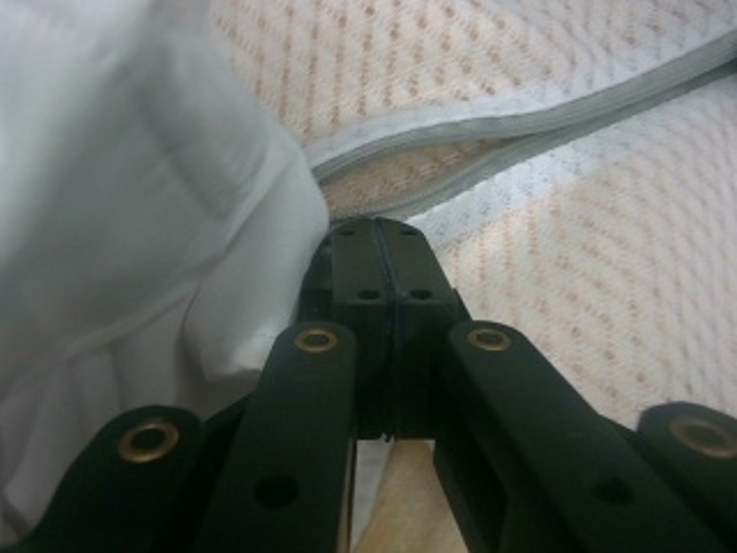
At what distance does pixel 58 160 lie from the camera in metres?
0.102

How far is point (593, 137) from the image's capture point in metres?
0.135

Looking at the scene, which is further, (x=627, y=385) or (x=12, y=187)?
(x=627, y=385)

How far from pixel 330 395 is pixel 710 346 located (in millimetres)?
108

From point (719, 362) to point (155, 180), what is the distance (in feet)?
0.461

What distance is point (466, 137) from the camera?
129 millimetres

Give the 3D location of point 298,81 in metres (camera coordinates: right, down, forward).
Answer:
(-0.017, -0.046, 0.118)

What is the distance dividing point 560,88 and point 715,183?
0.158 ft

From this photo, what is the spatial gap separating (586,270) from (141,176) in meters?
0.107

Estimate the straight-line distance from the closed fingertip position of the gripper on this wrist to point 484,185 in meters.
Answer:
0.041

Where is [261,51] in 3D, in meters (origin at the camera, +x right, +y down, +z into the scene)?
(-0.025, -0.052, 0.114)

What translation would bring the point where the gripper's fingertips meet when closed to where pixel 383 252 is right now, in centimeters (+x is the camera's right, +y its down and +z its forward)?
(0.4, 0.0, -1.1)

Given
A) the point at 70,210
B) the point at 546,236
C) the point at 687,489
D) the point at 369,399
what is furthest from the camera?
the point at 546,236

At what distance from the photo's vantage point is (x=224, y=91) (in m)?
0.113

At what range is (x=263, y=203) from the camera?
11.4 centimetres

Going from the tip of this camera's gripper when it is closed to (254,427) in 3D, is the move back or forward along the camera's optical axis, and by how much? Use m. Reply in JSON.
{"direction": "back", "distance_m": 0.051}

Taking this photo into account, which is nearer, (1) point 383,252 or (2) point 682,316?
(1) point 383,252

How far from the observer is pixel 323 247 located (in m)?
0.106

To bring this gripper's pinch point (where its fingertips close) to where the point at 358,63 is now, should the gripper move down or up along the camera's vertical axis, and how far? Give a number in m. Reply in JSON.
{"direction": "up", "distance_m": 0.050}

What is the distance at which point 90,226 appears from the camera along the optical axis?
10.5 cm

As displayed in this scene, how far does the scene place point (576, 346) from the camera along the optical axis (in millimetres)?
120

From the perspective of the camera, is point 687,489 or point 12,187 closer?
point 687,489

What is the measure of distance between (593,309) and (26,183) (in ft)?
0.427

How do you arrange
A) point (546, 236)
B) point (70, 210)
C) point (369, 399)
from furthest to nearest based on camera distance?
point (546, 236), point (70, 210), point (369, 399)

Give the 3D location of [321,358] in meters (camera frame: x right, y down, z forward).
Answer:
(-0.007, 0.012, 0.070)

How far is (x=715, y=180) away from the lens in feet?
0.447

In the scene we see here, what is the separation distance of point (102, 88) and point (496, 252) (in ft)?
0.318
